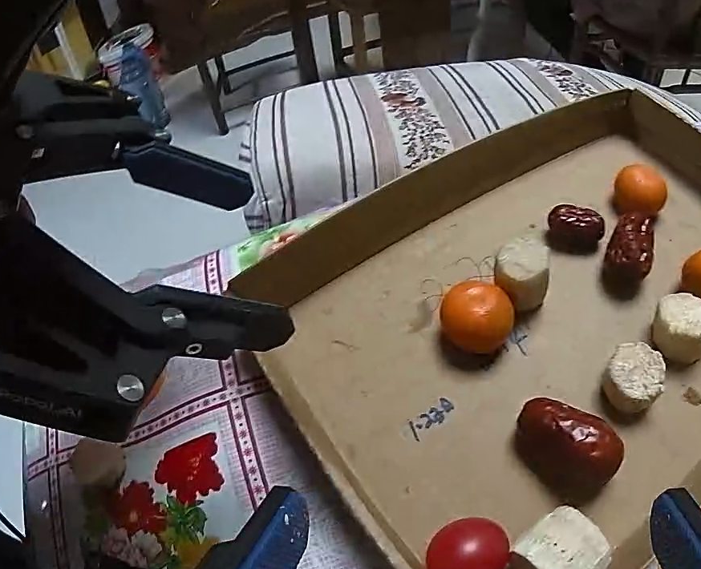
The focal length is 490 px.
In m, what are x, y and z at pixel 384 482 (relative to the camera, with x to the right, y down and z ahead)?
(0.013, 0.085, 0.201)

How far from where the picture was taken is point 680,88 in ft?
3.511

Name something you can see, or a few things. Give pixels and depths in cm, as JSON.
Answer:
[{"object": "pale chunk", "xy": [562, 566], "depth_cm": 14.1}]

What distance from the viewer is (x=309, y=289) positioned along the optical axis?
265 mm

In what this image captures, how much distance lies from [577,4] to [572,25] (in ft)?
0.515

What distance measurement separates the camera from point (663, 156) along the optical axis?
0.294m

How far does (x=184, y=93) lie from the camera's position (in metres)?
2.262

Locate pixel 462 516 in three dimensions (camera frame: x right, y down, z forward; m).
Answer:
(0.044, 0.097, 0.187)

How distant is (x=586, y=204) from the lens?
0.276 meters

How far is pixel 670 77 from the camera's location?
1.107m

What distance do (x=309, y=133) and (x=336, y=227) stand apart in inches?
16.13

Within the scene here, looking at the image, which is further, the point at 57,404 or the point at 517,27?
the point at 517,27

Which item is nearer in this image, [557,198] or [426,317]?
[426,317]

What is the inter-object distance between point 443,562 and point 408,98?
25.40 inches

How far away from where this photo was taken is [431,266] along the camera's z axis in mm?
265

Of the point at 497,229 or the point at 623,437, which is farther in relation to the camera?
the point at 497,229

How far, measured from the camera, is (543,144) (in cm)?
29.4

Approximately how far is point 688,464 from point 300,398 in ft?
0.615
